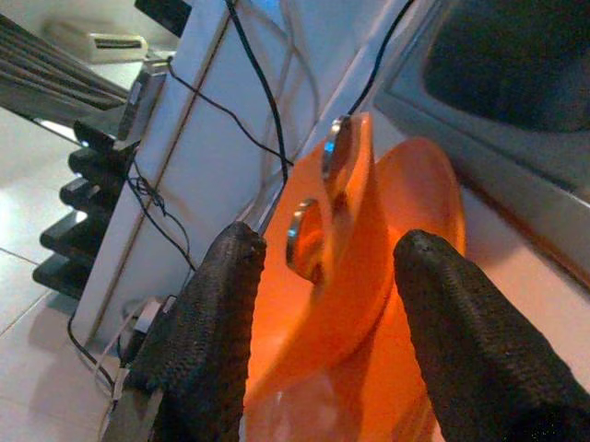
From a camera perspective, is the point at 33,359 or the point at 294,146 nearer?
the point at 294,146

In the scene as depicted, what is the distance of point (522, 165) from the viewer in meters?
0.156

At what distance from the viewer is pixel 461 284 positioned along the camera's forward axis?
73 mm

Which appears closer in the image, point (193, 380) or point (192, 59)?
point (193, 380)

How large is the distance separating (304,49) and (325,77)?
44 millimetres

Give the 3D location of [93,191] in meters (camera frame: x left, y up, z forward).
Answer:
(0.344, 0.051, 0.626)

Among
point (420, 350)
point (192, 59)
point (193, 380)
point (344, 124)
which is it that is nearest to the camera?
point (193, 380)

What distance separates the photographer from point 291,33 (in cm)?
45.2

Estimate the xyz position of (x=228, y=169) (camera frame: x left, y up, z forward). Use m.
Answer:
(0.098, 0.074, 0.528)

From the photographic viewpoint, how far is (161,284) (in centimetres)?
63.4

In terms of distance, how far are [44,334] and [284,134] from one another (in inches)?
22.43

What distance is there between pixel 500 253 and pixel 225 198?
17.55 inches

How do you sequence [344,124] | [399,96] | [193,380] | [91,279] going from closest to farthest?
[193,380], [344,124], [399,96], [91,279]

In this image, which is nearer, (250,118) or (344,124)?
(344,124)

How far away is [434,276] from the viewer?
7.9 centimetres

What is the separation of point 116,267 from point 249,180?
0.891 feet

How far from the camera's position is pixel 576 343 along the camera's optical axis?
0.344 feet

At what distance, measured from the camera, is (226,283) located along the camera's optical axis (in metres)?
0.075

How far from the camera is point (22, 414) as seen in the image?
22.28 inches

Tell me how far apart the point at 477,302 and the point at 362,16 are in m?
0.468

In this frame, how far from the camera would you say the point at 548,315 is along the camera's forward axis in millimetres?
117

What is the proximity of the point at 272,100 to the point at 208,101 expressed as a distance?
10.6 centimetres

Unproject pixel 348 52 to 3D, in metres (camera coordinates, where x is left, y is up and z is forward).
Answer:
(-0.064, 0.214, 0.469)
